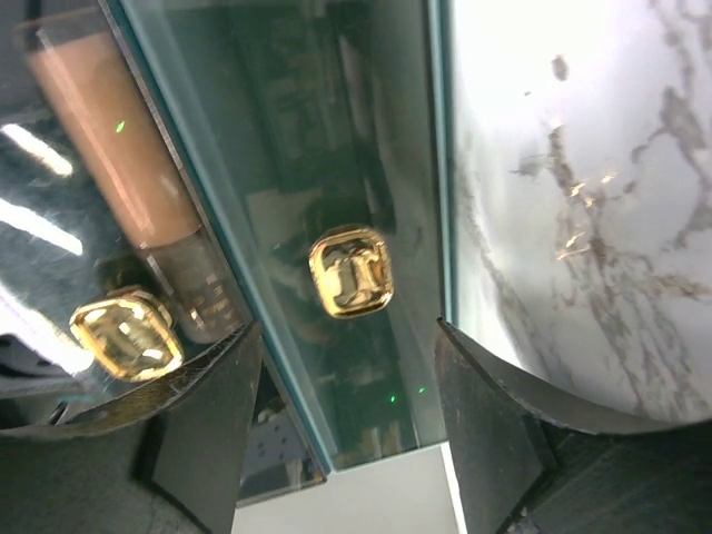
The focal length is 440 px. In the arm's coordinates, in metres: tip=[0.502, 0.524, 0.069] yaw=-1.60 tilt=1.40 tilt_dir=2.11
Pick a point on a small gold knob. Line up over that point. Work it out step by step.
Small gold knob: pixel (125, 328)
Where the gripper would land: (491, 298)
Offset right in the image ≈ -0.015 m
Offset up in the image ≈ 0.005 m (measured parallel to the ground, though from here the point appears below the landing spot)
Image right, in the arm's axes = (cos(yaw), sin(yaw)) = (cos(-1.60), sin(-1.60)) = (-0.029, -1.000)
Image up, in the arm's axes = (-sin(yaw), cos(yaw)) = (1.000, -0.029)
Move = offset right × image right + offset up × image up = -0.015 × (-0.029, -1.000) + 0.005 × (1.000, -0.029) = (0.005, 0.015) m
Target = tip + move = (0.502, 0.524) + (0.005, 0.015) = (0.507, 0.539) m
Distance to move = √(0.005² + 0.015²) = 0.016 m
Lined up to begin with (within 0.02 m)? 0.016 < 0.02, so yes
